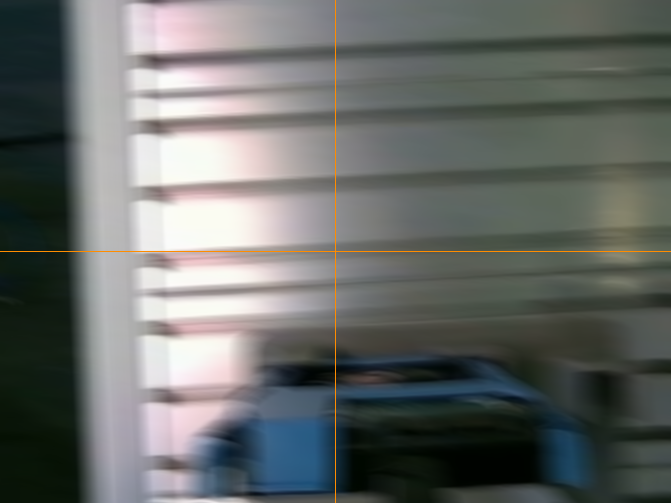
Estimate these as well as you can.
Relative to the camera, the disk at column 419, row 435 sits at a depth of 17 centimeters.
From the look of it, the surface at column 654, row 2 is 33 centimeters from the camera.
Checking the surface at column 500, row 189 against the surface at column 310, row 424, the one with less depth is the surface at column 310, row 424.
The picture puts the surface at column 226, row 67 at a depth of 34 centimeters.
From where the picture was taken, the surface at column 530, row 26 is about 33 centimeters away.
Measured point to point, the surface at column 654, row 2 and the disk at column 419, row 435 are 31 centimeters apart.
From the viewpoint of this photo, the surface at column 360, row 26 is 33 centimeters away.
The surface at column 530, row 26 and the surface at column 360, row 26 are 10 centimeters apart.
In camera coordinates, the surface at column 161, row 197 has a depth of 34 centimeters.
